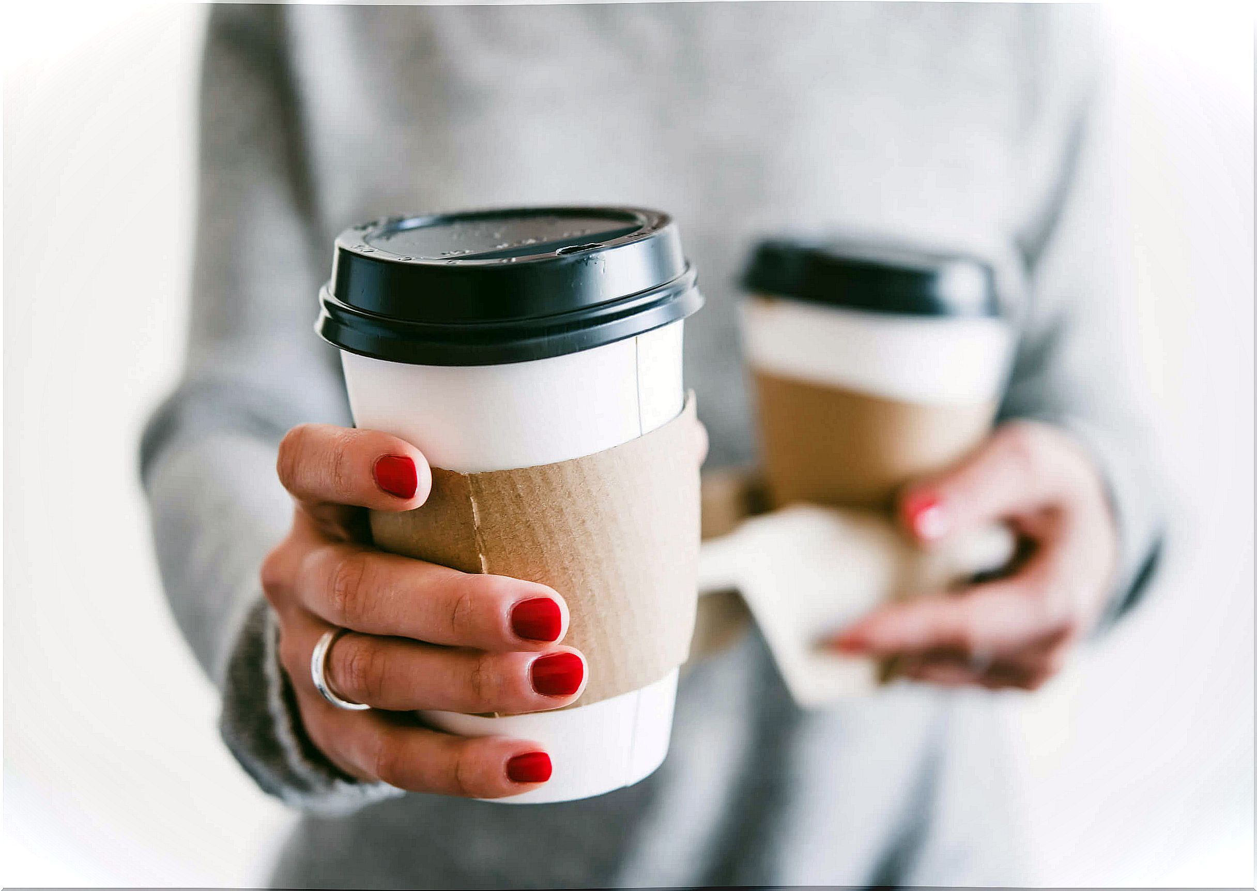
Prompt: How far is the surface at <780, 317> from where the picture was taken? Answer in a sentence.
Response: By my estimate, the surface at <780, 317> is 0.413 m from the camera.

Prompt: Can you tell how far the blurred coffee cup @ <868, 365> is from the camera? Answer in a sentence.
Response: From the viewpoint of this photo, the blurred coffee cup @ <868, 365> is 0.401 m away.

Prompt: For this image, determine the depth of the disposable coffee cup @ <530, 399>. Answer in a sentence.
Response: In camera coordinates, the disposable coffee cup @ <530, 399> has a depth of 0.259 m.

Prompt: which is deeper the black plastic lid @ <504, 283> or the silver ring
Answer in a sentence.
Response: Of the black plastic lid @ <504, 283> and the silver ring, the camera is farther from the silver ring.

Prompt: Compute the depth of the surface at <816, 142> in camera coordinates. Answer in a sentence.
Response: Along the camera's viewing axis, the surface at <816, 142> is 0.507 m out.

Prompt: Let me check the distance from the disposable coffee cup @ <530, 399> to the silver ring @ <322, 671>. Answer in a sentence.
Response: Going straight from the disposable coffee cup @ <530, 399> to the silver ring @ <322, 671> covers 0.105 m.

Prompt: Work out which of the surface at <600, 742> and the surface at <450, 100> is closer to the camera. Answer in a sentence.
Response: Comparing how far the surface at <600, 742> and the surface at <450, 100> are from the camera, the nearer is the surface at <600, 742>.

